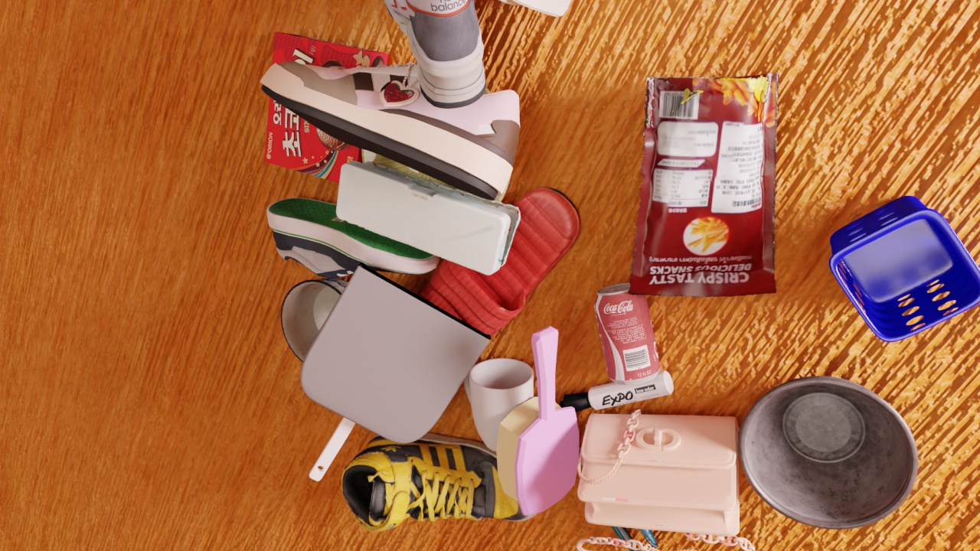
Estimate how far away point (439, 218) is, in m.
0.707
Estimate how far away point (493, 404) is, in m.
0.772
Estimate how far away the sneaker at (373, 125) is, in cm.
71.6
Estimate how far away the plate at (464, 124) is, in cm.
77.4
